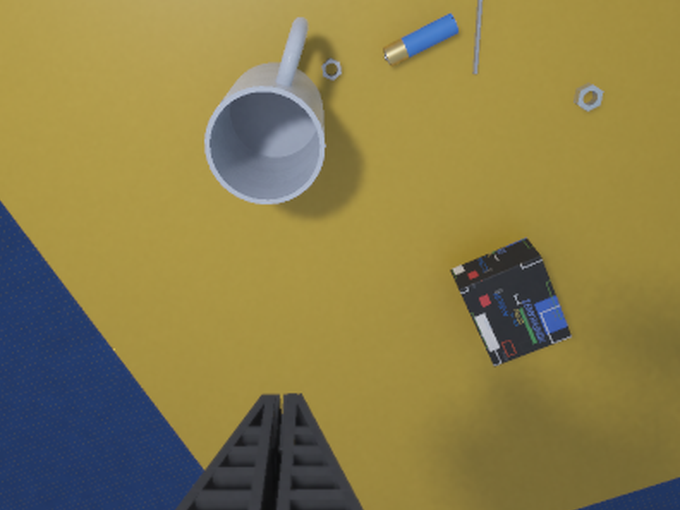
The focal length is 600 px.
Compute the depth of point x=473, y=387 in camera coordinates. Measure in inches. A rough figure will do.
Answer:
22
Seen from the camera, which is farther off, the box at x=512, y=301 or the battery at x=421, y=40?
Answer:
box
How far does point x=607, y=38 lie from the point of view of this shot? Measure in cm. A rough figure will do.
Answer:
42
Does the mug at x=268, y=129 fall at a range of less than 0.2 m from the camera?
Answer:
no
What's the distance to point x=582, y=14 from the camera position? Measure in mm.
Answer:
416
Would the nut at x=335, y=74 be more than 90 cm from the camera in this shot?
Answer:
no
